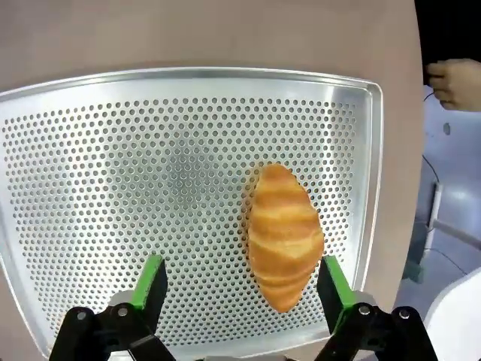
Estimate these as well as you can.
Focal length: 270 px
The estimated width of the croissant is 2.6 inches.
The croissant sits 8.2 inches from the camera.
